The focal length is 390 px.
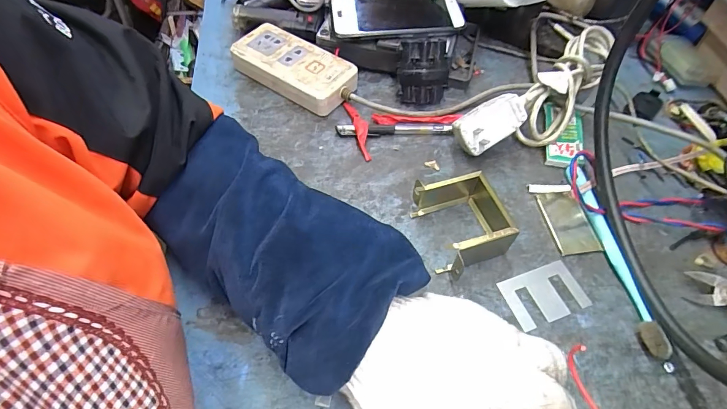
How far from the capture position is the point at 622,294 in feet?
1.088

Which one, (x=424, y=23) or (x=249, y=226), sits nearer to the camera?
(x=249, y=226)

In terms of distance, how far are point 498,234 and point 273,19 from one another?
398 mm

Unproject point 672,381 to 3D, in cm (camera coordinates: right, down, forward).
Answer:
(23.0, 13.2, 29.2)

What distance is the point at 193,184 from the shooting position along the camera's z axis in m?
0.287

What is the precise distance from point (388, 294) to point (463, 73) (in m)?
0.366

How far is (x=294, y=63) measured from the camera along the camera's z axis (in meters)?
0.449

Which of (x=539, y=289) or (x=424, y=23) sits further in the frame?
(x=424, y=23)

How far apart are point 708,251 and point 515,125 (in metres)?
0.204

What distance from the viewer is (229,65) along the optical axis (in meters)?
0.506

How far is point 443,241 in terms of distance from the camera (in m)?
0.361

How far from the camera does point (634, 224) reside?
368 mm

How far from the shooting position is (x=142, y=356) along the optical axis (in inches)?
8.18

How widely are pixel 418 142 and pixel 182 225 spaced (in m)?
0.255

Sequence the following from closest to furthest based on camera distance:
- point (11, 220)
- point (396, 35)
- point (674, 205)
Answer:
point (11, 220), point (674, 205), point (396, 35)

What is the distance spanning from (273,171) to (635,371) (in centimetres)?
31.5

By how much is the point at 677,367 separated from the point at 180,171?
398mm

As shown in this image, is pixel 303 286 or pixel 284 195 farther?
pixel 284 195

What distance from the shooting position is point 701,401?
0.934ft

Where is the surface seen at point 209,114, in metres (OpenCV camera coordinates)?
(-0.120, -0.070, 0.305)

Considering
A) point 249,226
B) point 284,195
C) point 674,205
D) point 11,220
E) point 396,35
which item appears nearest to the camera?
point 11,220

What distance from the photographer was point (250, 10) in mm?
518

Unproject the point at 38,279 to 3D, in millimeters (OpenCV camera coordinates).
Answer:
(-135, 31, 163)
